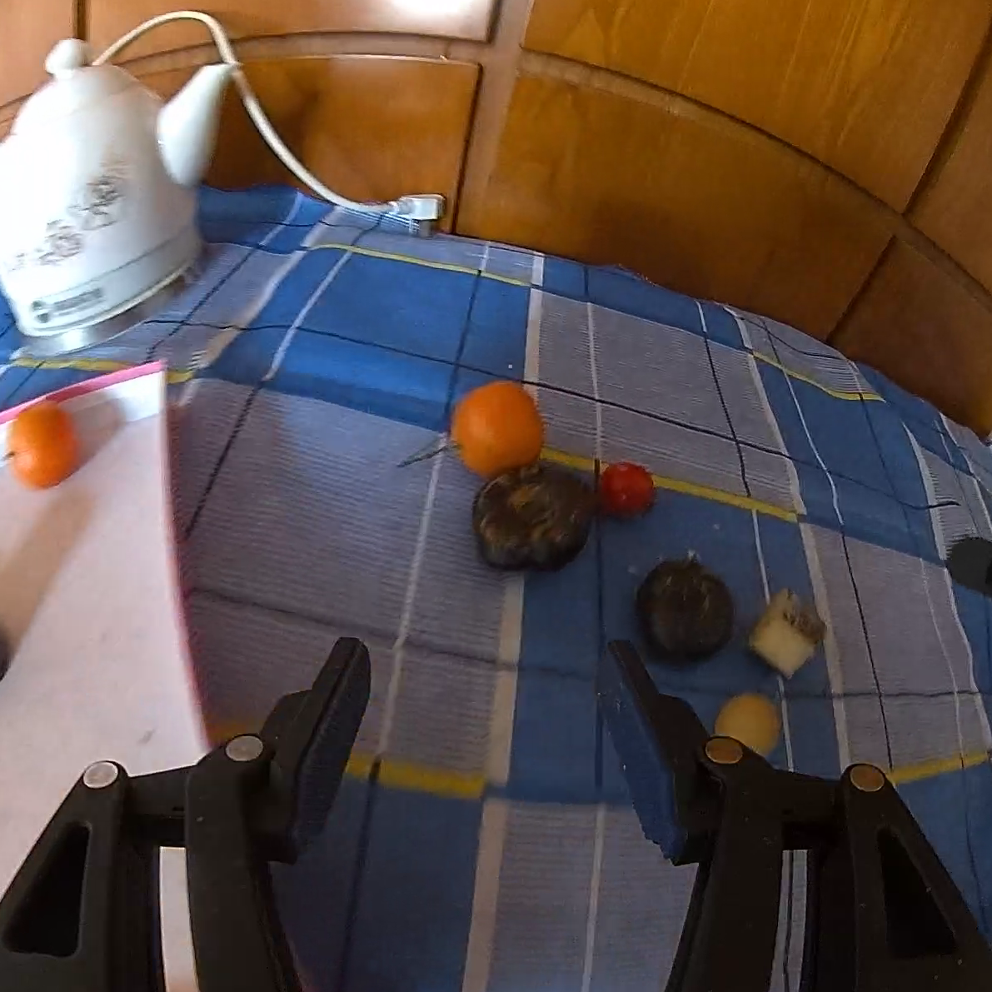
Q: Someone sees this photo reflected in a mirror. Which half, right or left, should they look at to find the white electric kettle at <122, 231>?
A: Right.
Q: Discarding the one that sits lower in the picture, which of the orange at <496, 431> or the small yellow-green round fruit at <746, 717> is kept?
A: The orange.
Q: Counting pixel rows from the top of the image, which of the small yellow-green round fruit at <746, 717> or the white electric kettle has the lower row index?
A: The white electric kettle.
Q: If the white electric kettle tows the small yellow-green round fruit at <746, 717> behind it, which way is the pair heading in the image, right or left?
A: Left.
